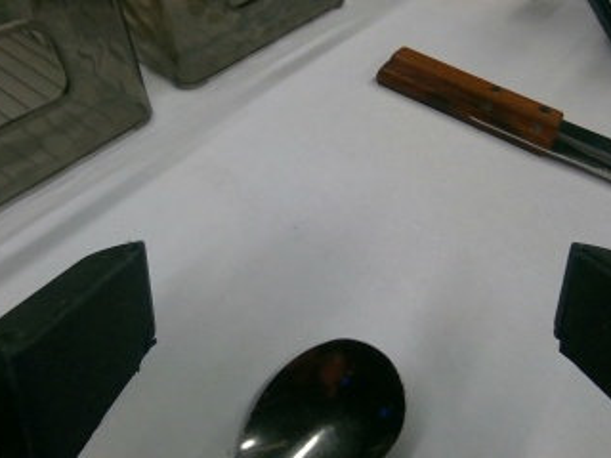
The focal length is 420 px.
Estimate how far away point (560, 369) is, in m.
0.141
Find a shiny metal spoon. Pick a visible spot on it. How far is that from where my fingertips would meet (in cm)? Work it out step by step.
Where the fingertips would meet: at (352, 256), depth: about 11.4 cm
Shiny metal spoon: at (323, 401), depth: about 11.7 cm
Forward = object depth - fingertip depth = 11.7 - 11.4 = 0.3 cm
Right of the fingertips: about -0.8 cm
Down from the fingertips: about 4.2 cm
Distance = sqrt(forward^2 + right^2 + down^2) = sqrt(0.3^2 + (-0.8)^2 + 4.2^2) = 4.3 cm
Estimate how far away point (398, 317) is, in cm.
15.0
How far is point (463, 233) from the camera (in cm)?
17.4
